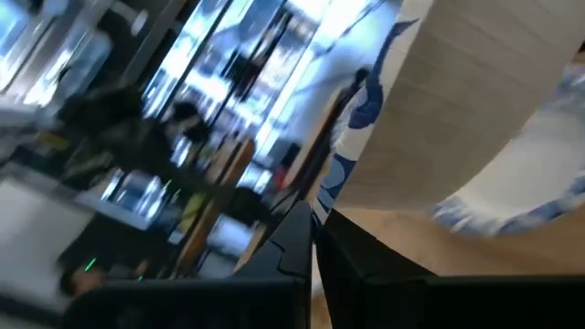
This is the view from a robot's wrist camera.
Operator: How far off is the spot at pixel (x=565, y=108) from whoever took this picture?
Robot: About 0.28 m
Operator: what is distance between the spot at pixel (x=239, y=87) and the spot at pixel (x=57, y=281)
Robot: About 2.55 m
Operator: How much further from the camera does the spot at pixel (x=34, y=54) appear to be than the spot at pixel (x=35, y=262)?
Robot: About 0.62 m
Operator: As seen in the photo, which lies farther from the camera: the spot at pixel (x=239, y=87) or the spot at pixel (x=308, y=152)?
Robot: The spot at pixel (x=239, y=87)
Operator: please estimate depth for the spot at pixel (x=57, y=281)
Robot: About 2.27 m
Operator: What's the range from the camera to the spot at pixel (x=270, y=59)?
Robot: About 3.60 m
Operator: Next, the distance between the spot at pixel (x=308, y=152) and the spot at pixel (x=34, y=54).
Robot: About 3.46 m
